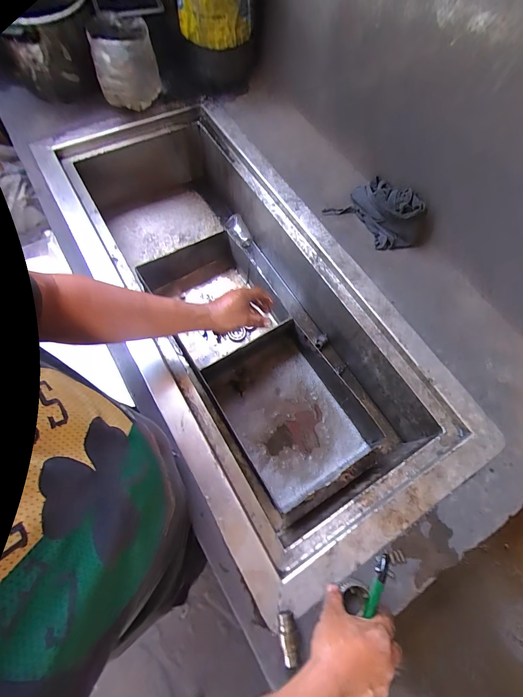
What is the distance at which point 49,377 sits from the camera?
0.974 feet

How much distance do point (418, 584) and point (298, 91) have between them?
1.160 metres

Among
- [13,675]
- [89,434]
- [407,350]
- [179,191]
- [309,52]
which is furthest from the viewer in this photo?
[179,191]

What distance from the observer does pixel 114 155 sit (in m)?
0.921

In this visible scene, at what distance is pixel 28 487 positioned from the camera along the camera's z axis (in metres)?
0.240

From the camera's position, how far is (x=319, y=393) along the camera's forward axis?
0.829 metres

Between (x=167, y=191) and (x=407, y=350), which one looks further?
(x=167, y=191)

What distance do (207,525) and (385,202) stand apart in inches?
30.60

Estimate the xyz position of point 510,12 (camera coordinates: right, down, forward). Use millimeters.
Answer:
(362, -489, 473)

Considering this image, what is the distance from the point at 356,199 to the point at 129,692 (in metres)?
1.671

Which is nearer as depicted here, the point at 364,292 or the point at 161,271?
the point at 364,292

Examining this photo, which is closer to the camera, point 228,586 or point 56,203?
point 228,586

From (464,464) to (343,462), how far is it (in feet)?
0.818

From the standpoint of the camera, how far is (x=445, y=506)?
56.0 centimetres

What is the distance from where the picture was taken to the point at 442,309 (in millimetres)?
716

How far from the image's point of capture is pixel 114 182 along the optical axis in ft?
3.191

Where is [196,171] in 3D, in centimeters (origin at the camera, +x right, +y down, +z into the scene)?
(-21.5, -58.7, 107.7)

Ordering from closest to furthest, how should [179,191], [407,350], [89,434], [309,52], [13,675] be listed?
[13,675] < [89,434] < [407,350] < [309,52] < [179,191]

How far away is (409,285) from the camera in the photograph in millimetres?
743

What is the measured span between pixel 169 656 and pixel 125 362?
3.841 feet

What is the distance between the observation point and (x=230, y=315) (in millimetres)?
589

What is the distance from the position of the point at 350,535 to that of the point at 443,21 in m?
0.873

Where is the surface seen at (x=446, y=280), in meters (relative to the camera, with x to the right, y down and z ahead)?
(0.424, -0.157, 0.745)
